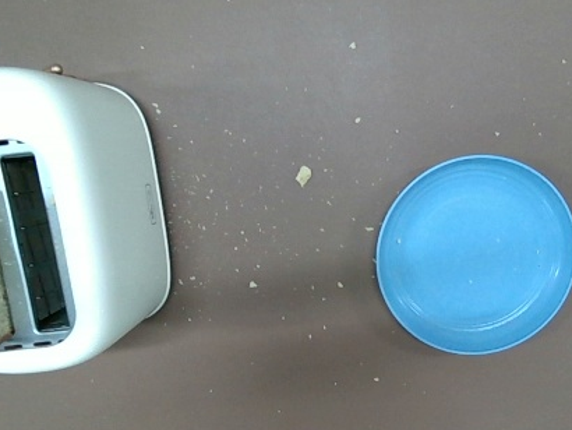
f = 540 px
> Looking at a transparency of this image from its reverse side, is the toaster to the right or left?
Right.
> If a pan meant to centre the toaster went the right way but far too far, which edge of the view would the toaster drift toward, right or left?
Right.
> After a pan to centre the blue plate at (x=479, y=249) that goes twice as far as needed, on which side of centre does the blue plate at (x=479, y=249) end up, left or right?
Left.
